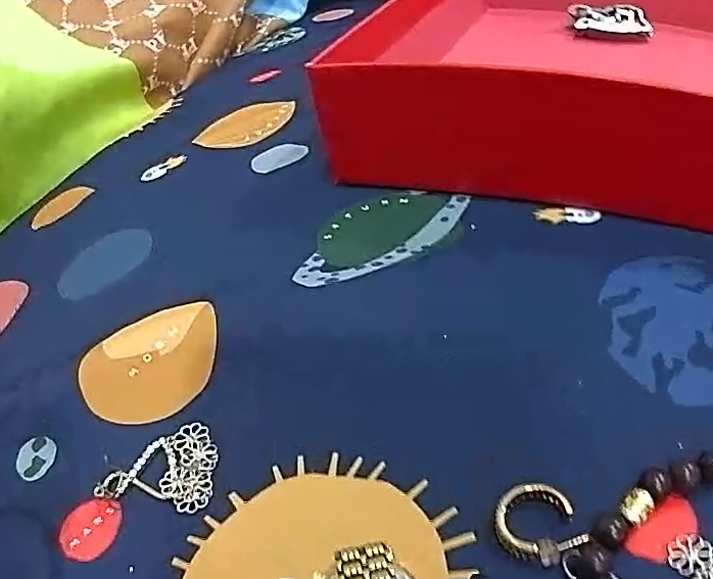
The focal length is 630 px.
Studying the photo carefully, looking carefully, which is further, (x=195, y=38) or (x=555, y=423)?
(x=195, y=38)

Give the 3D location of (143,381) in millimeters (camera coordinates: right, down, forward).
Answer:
(-63, 25, 180)

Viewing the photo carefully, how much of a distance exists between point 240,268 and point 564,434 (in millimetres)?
120

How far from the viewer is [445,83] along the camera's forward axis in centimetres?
19.0

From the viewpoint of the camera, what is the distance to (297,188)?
0.797 ft

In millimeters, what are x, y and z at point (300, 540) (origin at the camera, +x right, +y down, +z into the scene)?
(-13, 55, 132)

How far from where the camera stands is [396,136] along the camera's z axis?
0.694ft

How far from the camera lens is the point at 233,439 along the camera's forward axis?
157mm

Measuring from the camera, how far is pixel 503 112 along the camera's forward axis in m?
0.189

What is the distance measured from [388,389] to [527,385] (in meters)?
0.035

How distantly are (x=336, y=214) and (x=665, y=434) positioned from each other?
0.437 feet

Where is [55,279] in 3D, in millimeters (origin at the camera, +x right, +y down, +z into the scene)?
(-121, -10, 237)

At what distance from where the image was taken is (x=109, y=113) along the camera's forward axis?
35.1 cm

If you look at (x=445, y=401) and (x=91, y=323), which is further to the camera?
(x=91, y=323)

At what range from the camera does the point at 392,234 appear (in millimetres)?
209

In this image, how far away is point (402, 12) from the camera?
270 mm

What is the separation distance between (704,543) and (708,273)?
8.8cm

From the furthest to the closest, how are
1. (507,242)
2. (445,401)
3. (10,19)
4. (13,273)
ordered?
1. (10,19)
2. (13,273)
3. (507,242)
4. (445,401)

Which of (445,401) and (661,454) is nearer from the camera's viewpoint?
(661,454)

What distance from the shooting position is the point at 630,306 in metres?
0.165

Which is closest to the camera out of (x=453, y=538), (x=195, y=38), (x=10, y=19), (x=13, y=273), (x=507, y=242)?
(x=453, y=538)

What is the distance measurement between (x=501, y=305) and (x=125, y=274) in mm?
136

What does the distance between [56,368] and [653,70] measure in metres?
0.297
